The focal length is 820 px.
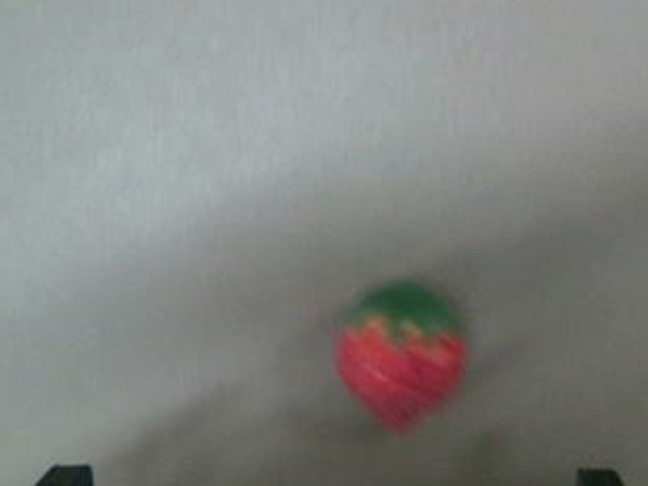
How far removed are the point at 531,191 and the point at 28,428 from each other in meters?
0.142

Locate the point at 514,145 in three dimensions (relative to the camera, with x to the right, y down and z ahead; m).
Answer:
(0.051, -0.026, 0.212)

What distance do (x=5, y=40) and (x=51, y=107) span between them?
0.020 meters

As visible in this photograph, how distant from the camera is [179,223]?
8.32 inches

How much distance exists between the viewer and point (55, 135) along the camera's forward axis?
0.687 ft

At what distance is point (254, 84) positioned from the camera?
0.210 metres

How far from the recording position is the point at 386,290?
0.688 feet

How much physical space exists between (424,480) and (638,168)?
0.101 m

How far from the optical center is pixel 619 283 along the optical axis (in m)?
0.215

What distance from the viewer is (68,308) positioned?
212mm

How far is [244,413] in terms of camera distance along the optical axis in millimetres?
215

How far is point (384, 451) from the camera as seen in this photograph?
8.52 inches

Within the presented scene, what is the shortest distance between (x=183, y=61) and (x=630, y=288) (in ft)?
0.435

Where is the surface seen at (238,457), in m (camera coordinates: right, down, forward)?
(-0.022, 0.055, 0.215)

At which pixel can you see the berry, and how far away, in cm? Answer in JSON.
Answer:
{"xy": [401, 355], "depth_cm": 19.9}
